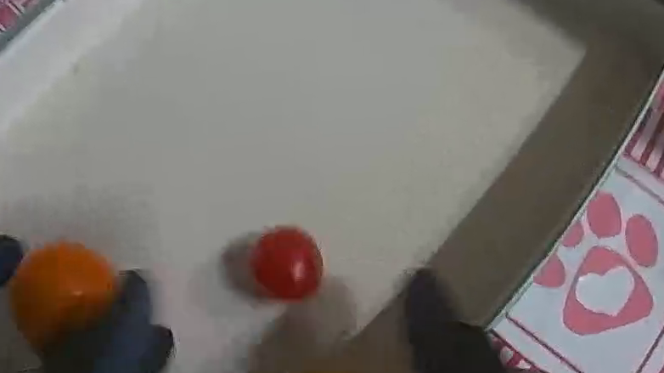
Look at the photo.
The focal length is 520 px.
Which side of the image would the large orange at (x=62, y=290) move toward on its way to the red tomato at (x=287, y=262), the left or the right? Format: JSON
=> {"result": "right"}
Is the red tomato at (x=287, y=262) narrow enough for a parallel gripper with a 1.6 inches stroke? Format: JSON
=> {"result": true}
